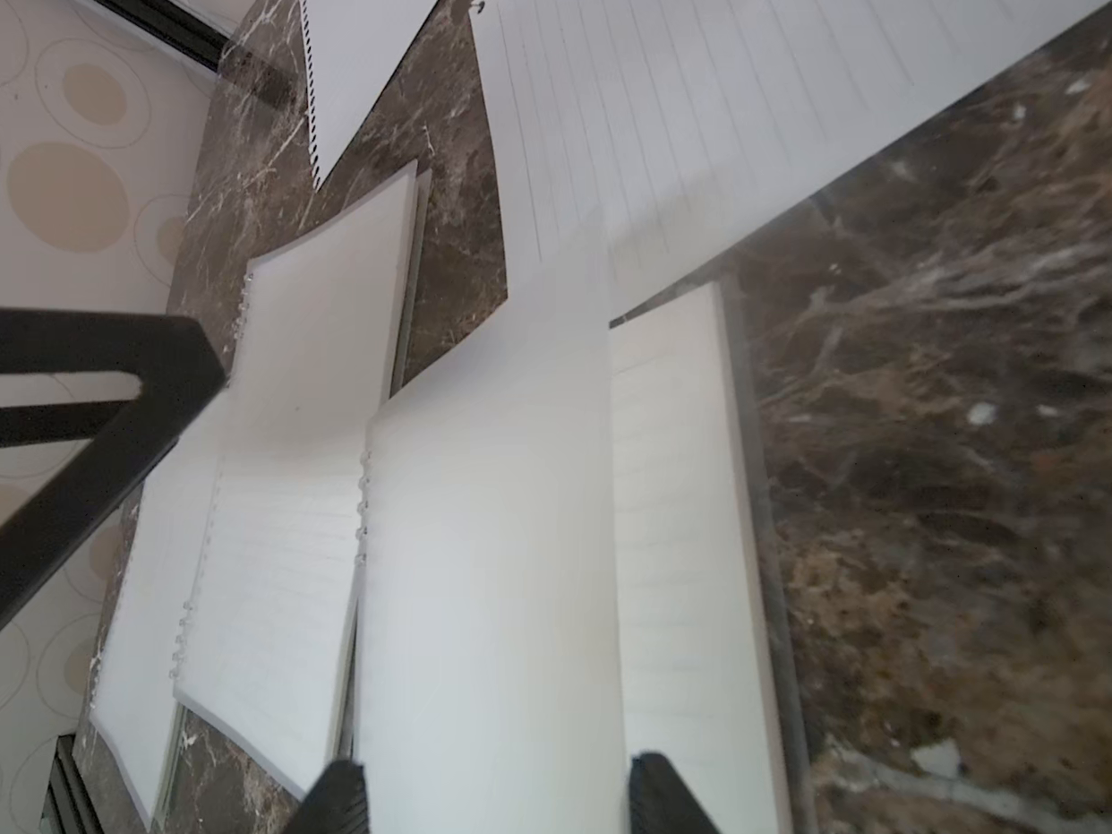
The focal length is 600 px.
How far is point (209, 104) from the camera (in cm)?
72.3
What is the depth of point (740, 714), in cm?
13.0
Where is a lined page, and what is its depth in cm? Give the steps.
Position in the image: (692, 632)
Edges: (620, 629), (761, 610)
Size in pixels = √((761 - 620)² + (629 - 610)²) = 142 px
Real size ≈ 3.5 cm
Distance from the camera = focal length · real size / size in pixels = 600 · 3.5 / 142 = 14.8 cm
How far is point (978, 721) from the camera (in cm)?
10.3
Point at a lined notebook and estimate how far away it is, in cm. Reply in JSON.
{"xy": [710, 54], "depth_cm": 17.1}
